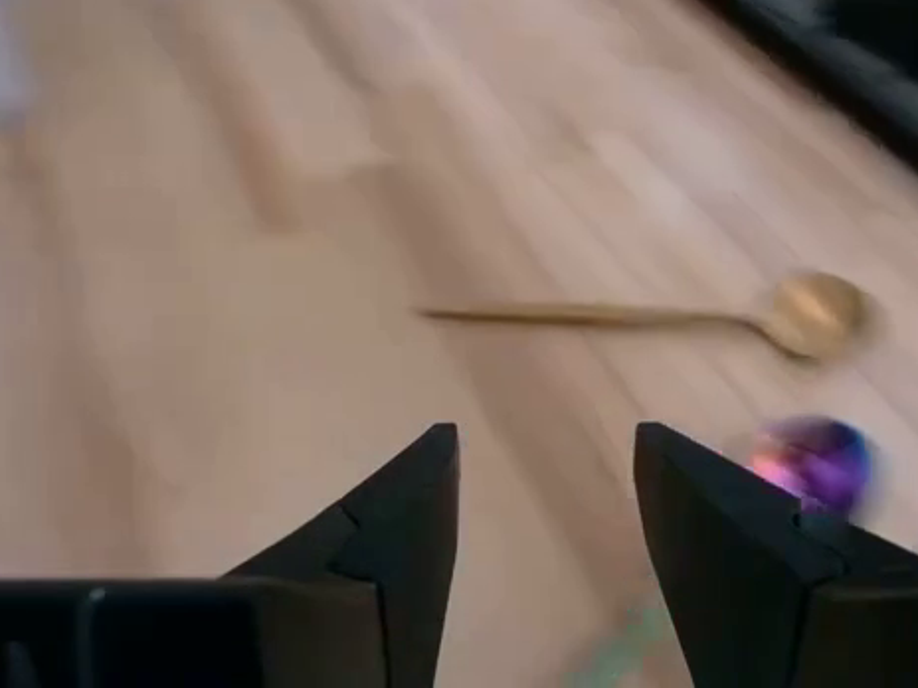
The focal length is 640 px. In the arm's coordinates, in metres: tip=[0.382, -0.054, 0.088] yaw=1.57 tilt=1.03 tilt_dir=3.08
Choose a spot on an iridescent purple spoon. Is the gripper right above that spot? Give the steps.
Iridescent purple spoon: pixel (814, 457)
Where the gripper would land: (494, 608)
Gap right in the picture ≈ 0.101 m
Gap up in the picture ≈ 0.043 m
Picture right, in the arm's axes = (cos(yaw), sin(yaw)) = (cos(1.57), sin(1.57)) = (0.001, 1.000)
Picture up, in the arm's axes = (-sin(yaw), cos(yaw)) = (-1.000, 0.001)
Move = gap right × picture right + gap up × picture up = 0.101 × (0.001, 1.000) + 0.043 × (-1.000, 0.001) = (-0.043, 0.101) m
New position = tip + move = (0.382, -0.054) + (-0.043, 0.101) = (0.339, 0.047) m
Distance to move = √((-0.043)² + 0.101²) = 0.110 m
Lined up (within 0.02 m)? 0.110 ≥ 0.02, so no
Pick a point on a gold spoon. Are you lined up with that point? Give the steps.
Gold spoon: pixel (661, 317)
Where the gripper would land: (494, 608)
Gap right in the picture ≈ 0.068 m
Gap up in the picture ≈ 0.115 m
Picture right, in the arm's axes = (cos(yaw), sin(yaw)) = (cos(1.57), sin(1.57)) = (0.001, 1.000)
Picture up, in the arm's axes = (-sin(yaw), cos(yaw)) = (-1.000, 0.001)
Move = gap right × picture right + gap up × picture up = 0.068 × (0.001, 1.000) + 0.115 × (-1.000, 0.001) = (-0.115, 0.068) m
New position = tip + move = (0.382, -0.054) + (-0.115, 0.068) = (0.267, 0.014) m
Distance to move = √((-0.115)² + 0.068²) = 0.134 m
Lined up (within 0.02 m)? 0.134 ≥ 0.02, so no
